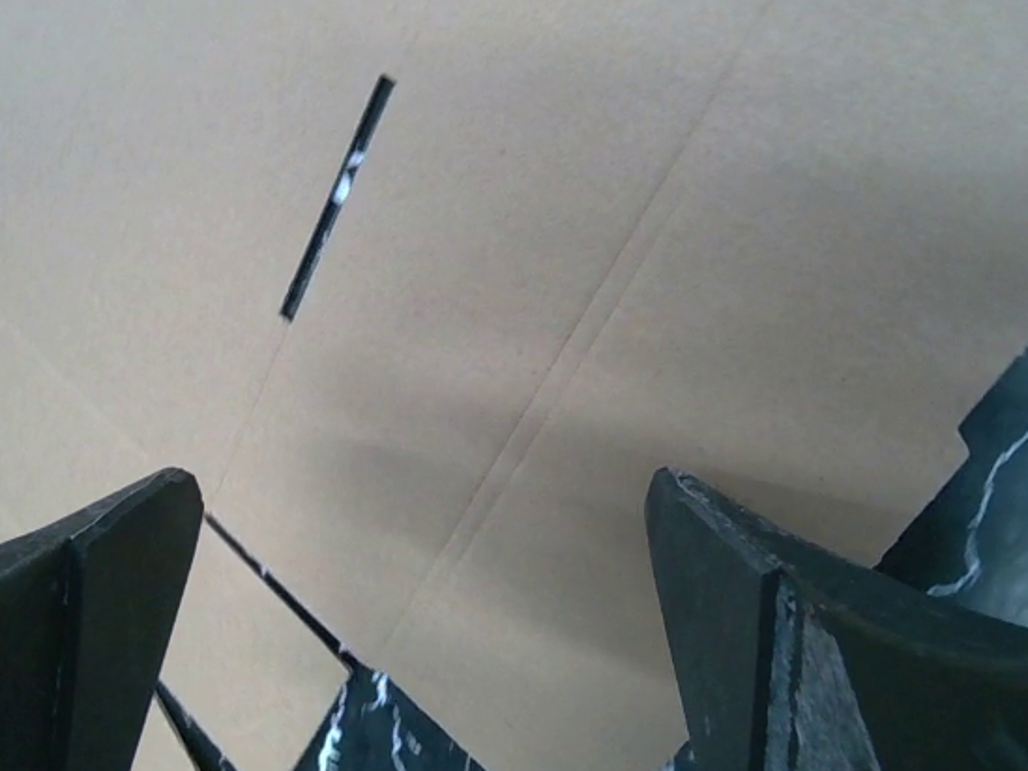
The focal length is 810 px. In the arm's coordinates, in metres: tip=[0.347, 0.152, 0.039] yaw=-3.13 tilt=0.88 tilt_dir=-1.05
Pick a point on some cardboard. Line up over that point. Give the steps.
Cardboard: pixel (764, 160)
Where the gripper would land: (485, 461)
Offset right in the picture ≈ 0.055 m
Offset up in the picture ≈ 0.057 m
Picture right, in the arm's axes = (cos(yaw), sin(yaw)) = (cos(-3.13), sin(-3.13)) = (-1.000, -0.012)
Picture up, in the arm's axes = (-sin(yaw), cos(yaw)) = (0.012, -1.000)
Move = offset right × picture right + offset up × picture up = 0.055 × (-1.000, -0.012) + 0.057 × (0.012, -1.000) = (-0.054, -0.058) m
New position = tip + move = (0.347, 0.152) + (-0.054, -0.058) = (0.293, 0.094) m
Length of the move = √((-0.054)² + (-0.058)²) = 0.079 m
Lined up already (within 0.02 m)? 0.079 ≥ 0.02, so no
